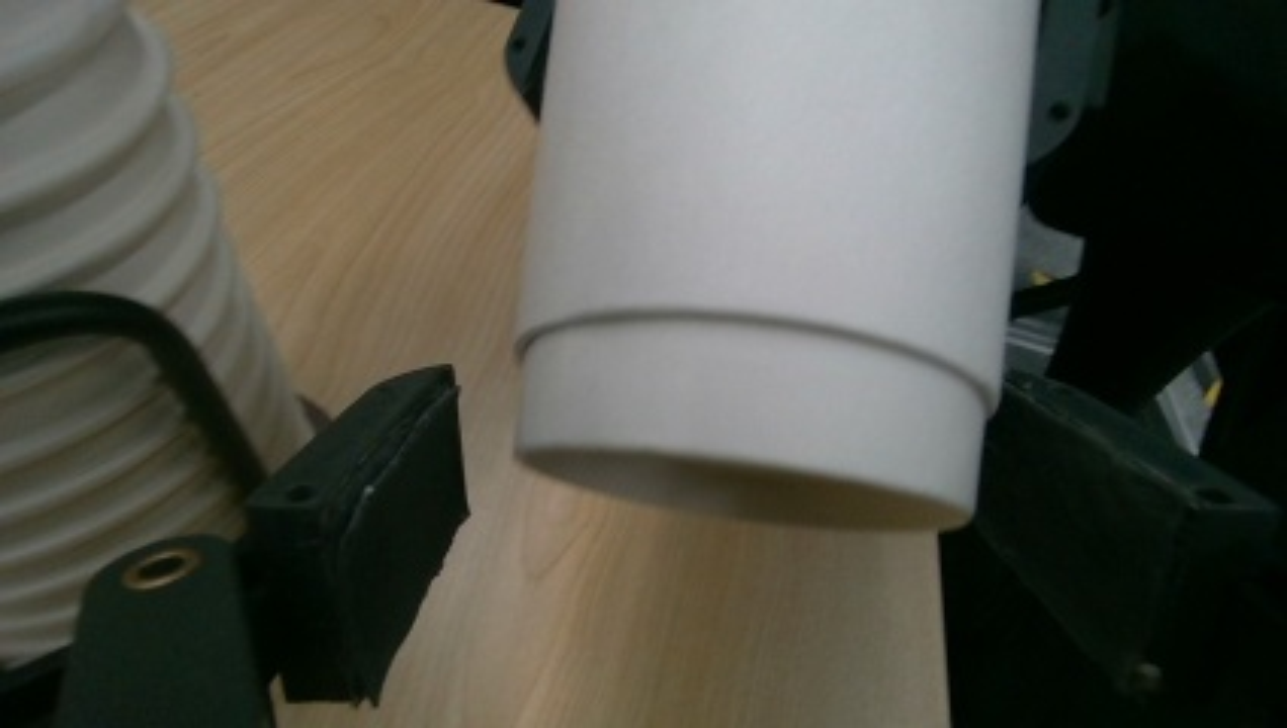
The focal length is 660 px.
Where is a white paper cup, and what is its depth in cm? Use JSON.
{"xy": [775, 204], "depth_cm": 7.5}
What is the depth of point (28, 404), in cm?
9.8
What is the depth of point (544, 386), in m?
0.09
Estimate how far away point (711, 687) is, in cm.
18.9
